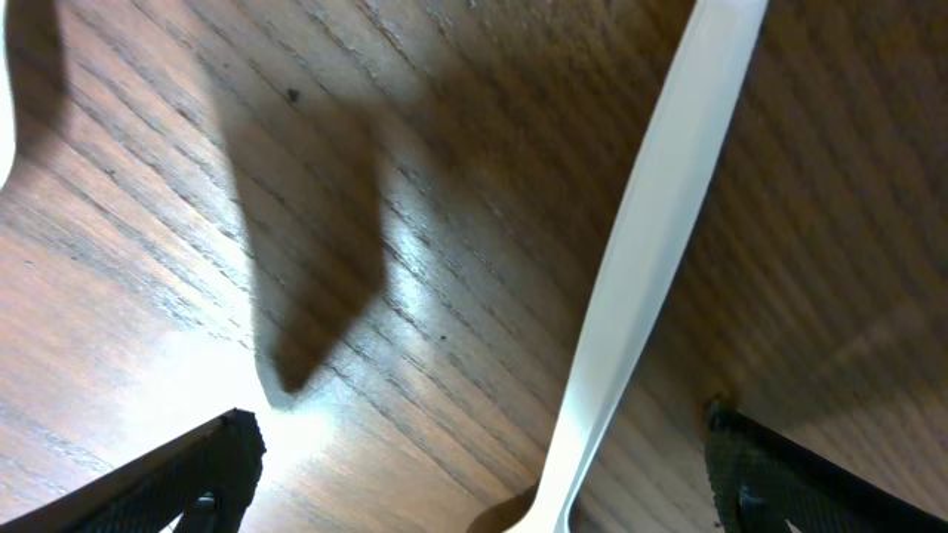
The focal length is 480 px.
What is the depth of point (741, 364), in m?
0.088
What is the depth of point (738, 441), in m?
0.084
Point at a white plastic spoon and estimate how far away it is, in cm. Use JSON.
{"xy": [676, 160], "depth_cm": 6.9}
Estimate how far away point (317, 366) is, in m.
0.096
